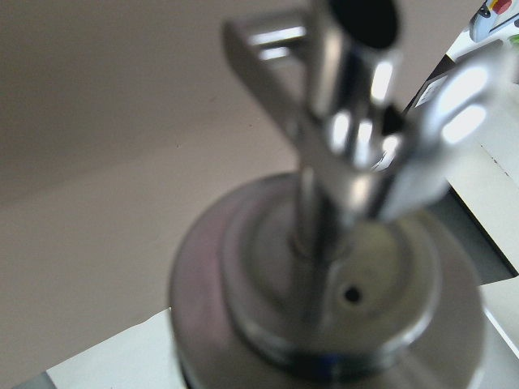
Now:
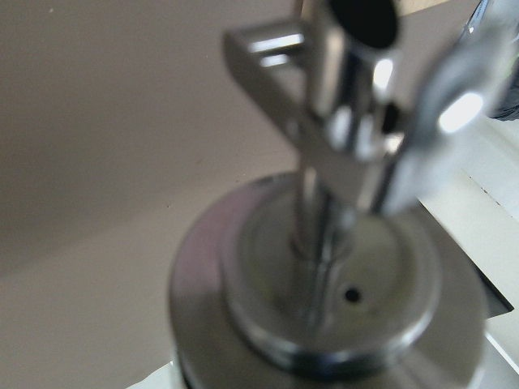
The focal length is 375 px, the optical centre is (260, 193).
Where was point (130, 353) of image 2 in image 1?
[132, 296]
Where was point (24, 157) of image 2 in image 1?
[29, 75]
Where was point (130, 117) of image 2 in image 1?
[144, 39]
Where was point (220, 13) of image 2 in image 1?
out of view
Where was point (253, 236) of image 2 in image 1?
moved
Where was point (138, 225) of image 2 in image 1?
[146, 164]
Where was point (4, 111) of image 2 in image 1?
[7, 17]
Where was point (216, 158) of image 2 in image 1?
[231, 97]
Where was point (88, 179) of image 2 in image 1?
[97, 107]
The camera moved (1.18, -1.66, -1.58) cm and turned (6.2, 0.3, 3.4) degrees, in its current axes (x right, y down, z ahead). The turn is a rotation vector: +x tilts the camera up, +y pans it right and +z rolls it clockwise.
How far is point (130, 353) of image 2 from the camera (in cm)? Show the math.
Same point in image 1: (132, 296)
Lens distortion: small
With the camera's turn undone = (132, 296) rotated by (-6.2, -0.3, -3.4) degrees = (133, 349)
Disparity in y = 349 − 353 = -4 px, too small to triangulate
Depth by eye ≈ 78.7 cm
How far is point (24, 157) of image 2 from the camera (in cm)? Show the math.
Same point in image 1: (29, 75)
Lens distortion: small
With the camera's turn undone = (29, 75) rotated by (-6.2, -0.3, -3.4) degrees = (27, 131)
Disparity in y = 131 − 157 = -26 px
Pixels from centre = 131 − 193 = -62 px
Depth = (focal length × move down − pixels from centre × move ahead) / disparity = (375 × (-1.66) − (-62) × (-1.58)) / (-26) = (-622.5 − 97.96) / (-26) = -720.46 / (-26) = 27.7 cm
